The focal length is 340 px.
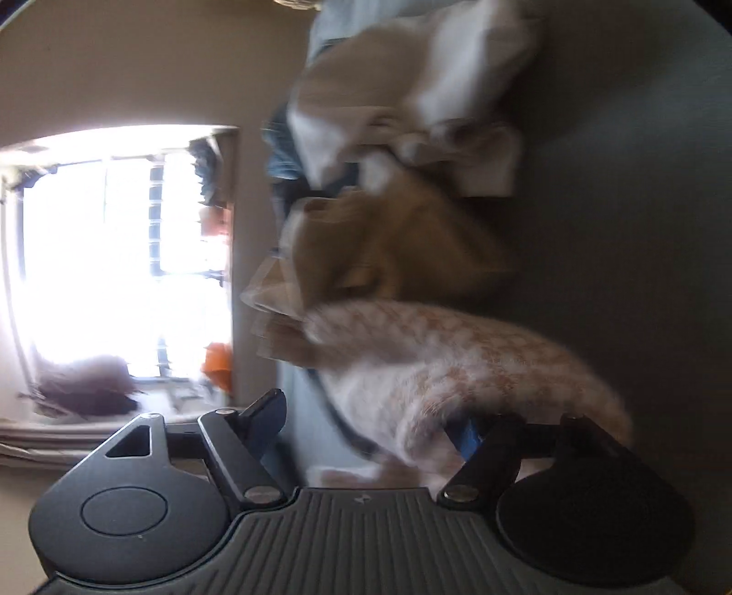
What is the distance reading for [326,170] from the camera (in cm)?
24.8

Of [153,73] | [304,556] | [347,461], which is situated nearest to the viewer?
[304,556]

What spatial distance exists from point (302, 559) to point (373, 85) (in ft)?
1.059

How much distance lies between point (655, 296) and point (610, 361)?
4.4 centimetres

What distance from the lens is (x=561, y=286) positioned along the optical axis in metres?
0.178

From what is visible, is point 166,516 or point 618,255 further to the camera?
point 618,255

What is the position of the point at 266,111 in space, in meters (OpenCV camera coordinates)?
(-0.438, -0.915, 1.285)

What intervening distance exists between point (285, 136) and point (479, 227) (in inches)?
10.59

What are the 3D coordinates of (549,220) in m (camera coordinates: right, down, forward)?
(0.114, -0.059, 0.182)

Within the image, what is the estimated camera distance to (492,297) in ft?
0.759

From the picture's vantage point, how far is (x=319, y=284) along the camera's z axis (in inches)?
8.74

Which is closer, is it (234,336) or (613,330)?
(613,330)

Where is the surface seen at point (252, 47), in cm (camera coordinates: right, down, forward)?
(-50.6, -121.5, 112.5)

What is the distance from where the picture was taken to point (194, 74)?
110.8cm

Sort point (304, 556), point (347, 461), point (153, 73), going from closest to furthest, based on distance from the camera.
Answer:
1. point (304, 556)
2. point (347, 461)
3. point (153, 73)

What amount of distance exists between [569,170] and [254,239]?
58.53 inches

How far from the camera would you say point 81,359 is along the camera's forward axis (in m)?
1.511

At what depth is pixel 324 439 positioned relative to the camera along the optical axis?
0.610m

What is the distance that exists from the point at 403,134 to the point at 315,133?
0.269ft

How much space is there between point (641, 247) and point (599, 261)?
28mm

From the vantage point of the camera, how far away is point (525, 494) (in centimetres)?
5.5

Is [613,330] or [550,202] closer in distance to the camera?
[613,330]

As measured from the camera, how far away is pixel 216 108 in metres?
1.215
